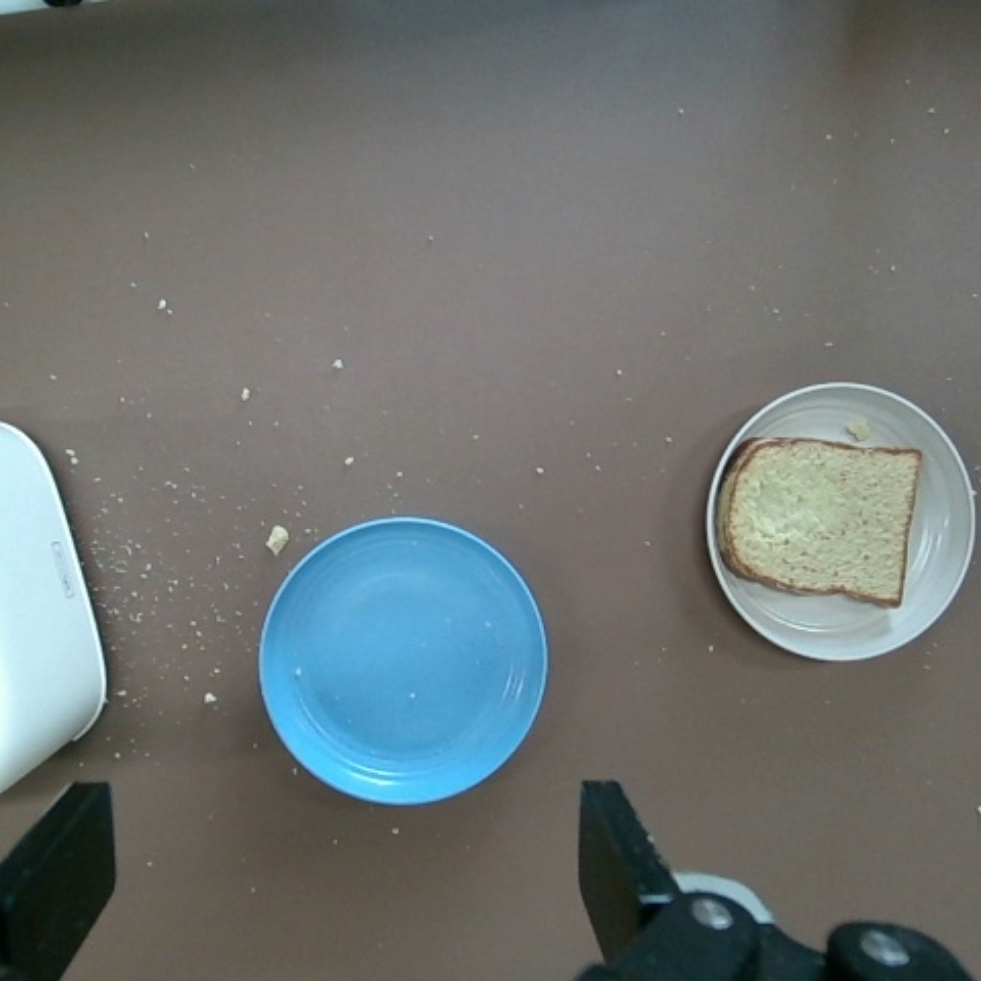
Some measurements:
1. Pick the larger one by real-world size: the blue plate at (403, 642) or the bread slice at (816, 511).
blue plate
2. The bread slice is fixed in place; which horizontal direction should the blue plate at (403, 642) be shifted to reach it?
right
